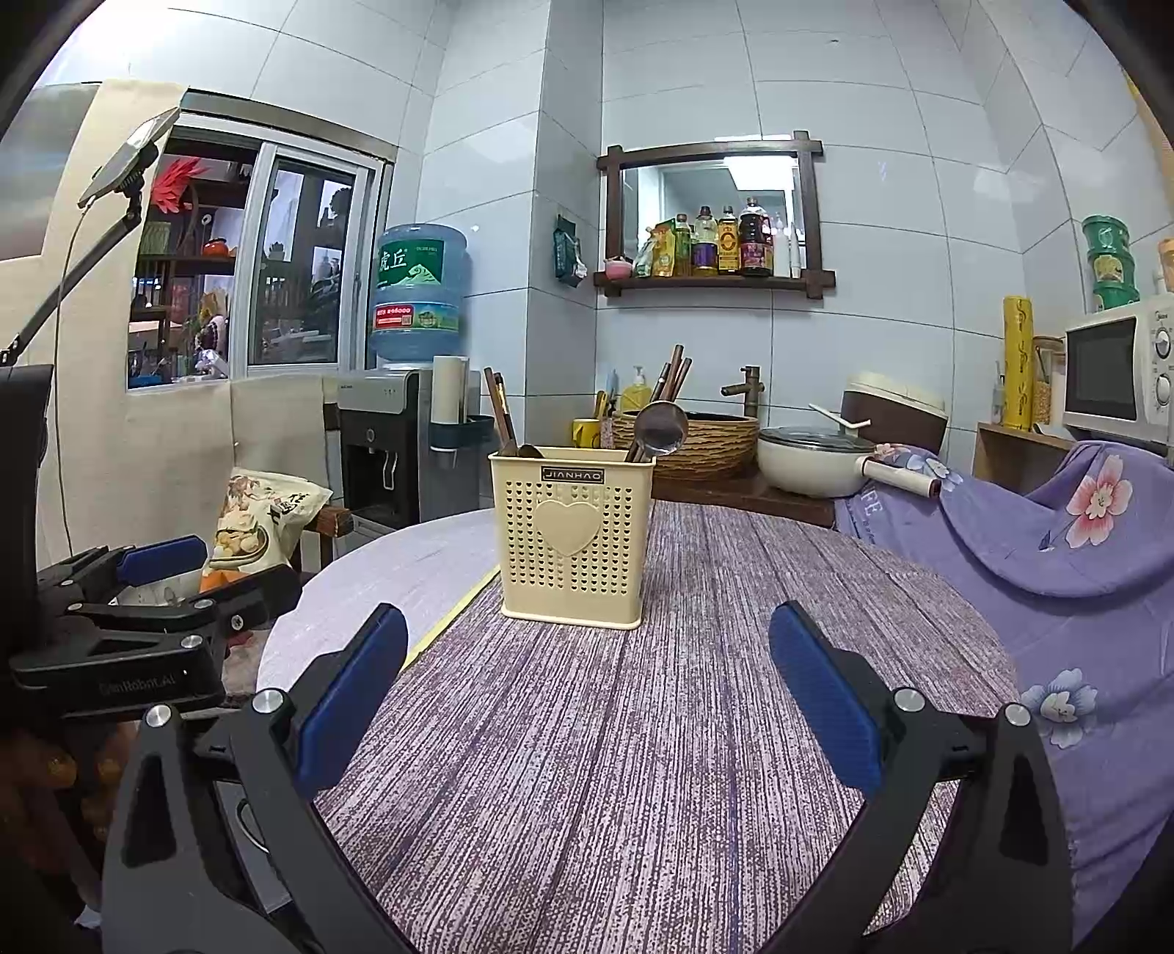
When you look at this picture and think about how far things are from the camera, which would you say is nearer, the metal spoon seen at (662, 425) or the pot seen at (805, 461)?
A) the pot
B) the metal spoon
B

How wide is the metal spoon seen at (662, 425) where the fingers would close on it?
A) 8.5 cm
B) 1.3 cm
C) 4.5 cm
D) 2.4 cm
C

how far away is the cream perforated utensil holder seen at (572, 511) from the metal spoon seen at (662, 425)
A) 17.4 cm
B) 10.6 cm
B

